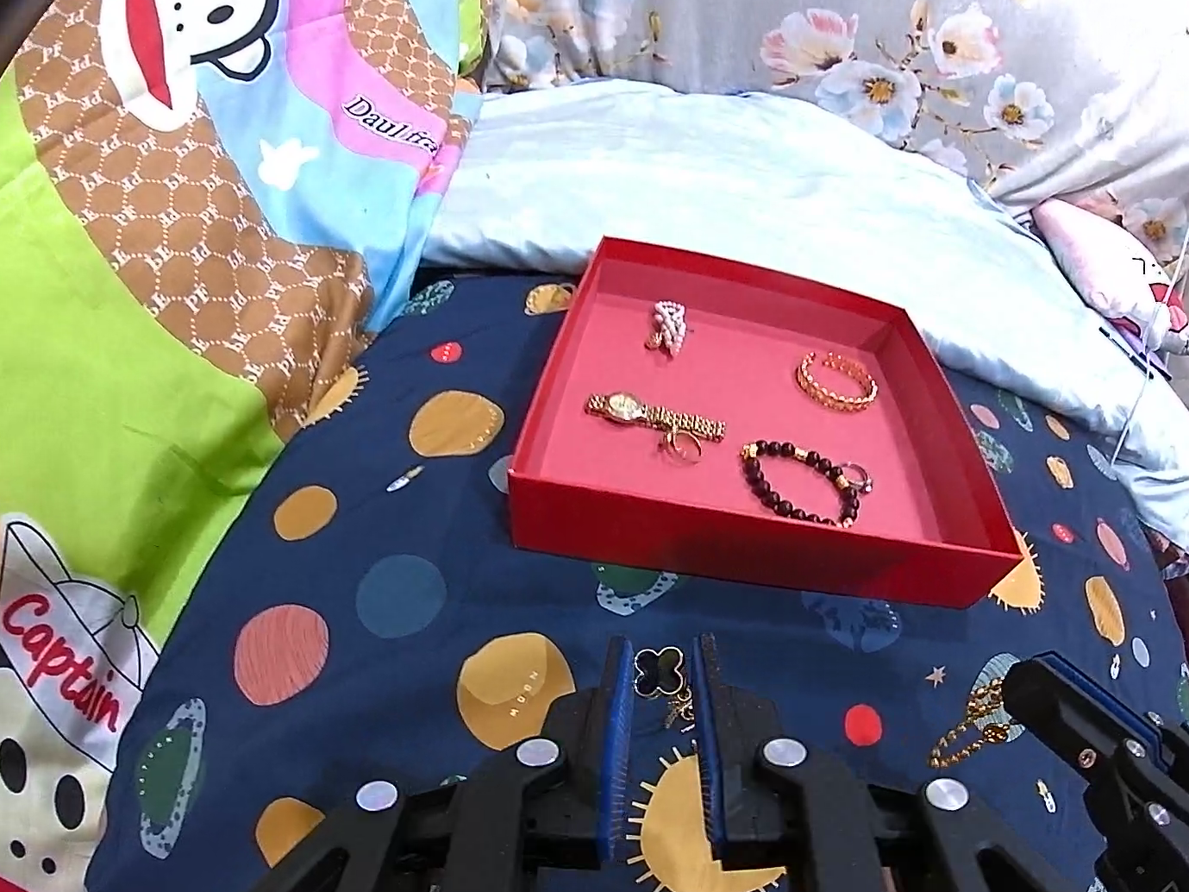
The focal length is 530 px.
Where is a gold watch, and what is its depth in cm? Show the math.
Position in the image: (647, 412)
Endpoints: (588, 401), (724, 428)
Size in the image = √((724 - 588)² + (428 - 401)²) = 139 px
Actual size ≈ 7.8 cm
Depth = focal length · actual size / size in the image = 530 · 7.8 / 139 = 29.7 cm
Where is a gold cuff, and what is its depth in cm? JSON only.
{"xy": [837, 382], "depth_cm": 35.9}
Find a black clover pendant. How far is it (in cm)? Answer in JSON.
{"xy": [662, 667], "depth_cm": 12.7}
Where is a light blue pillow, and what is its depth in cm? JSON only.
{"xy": [747, 186], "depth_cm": 52.0}
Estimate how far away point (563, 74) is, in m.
0.81
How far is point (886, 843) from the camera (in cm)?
6.3
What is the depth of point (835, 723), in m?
0.21
